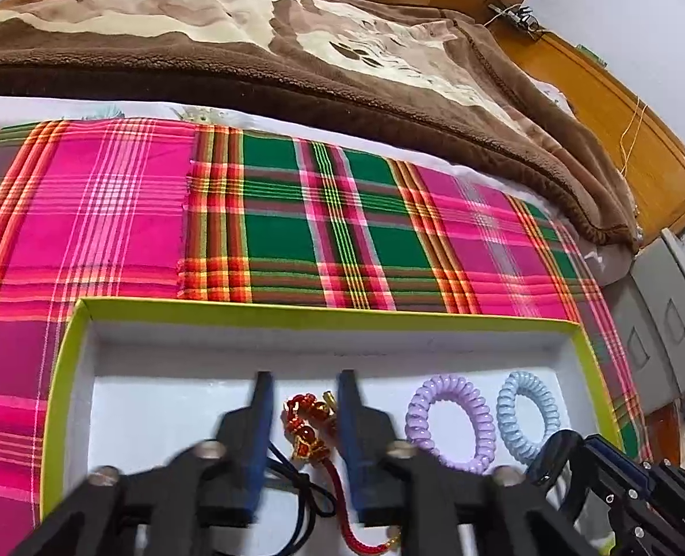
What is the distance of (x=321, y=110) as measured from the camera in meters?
0.35

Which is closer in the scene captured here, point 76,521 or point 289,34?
point 76,521

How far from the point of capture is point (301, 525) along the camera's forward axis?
4.13 inches

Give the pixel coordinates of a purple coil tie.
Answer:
(447, 384)

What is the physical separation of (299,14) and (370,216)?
865 mm

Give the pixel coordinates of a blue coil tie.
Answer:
(508, 407)

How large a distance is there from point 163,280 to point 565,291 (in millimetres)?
315

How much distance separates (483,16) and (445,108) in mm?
1487

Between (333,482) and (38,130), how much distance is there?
0.28 m

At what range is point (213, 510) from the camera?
6.1 centimetres

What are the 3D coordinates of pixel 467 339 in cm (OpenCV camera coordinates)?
(6.4, 3.0, 17.0)

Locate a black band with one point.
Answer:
(554, 456)

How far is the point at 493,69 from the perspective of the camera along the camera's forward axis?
1.06 metres

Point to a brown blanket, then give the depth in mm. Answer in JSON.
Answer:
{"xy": [252, 45], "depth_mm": 442}

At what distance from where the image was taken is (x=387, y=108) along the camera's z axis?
1.244ft

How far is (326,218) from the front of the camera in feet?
0.68

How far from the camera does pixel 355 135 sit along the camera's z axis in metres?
0.37

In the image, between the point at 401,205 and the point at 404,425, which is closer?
the point at 404,425

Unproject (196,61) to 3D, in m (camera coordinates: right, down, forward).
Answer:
(-0.142, -0.226, 0.291)

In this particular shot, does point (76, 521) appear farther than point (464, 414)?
No

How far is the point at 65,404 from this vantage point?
0.258ft
